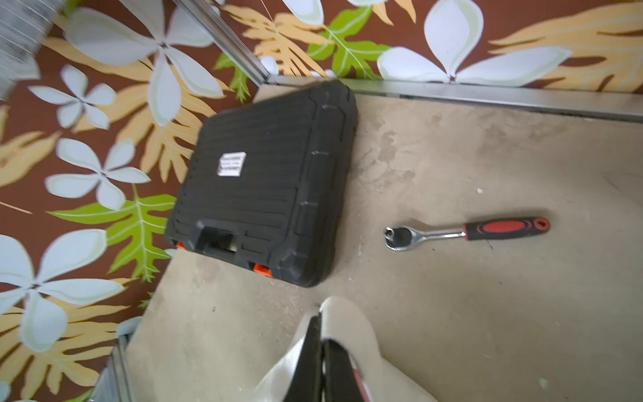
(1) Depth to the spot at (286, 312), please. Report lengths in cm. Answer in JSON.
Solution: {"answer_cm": 33.7}
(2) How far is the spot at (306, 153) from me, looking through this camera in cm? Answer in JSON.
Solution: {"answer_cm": 30.3}
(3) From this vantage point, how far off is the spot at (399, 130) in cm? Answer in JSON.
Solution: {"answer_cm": 32.8}
